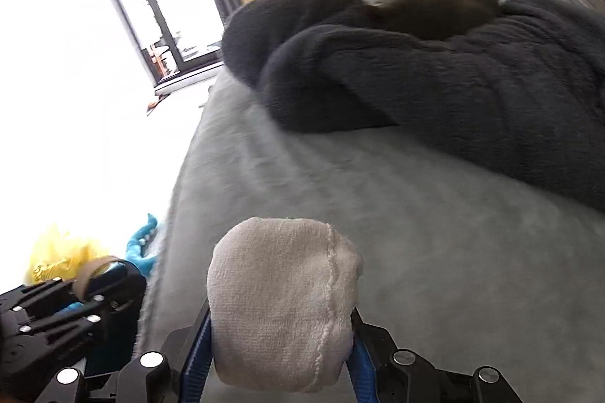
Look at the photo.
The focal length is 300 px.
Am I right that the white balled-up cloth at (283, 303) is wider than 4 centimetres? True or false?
true
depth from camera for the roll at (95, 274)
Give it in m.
0.191 metres
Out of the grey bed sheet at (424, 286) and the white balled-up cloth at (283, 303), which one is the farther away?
the grey bed sheet
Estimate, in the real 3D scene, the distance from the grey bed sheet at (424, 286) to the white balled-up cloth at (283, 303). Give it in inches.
5.2 inches
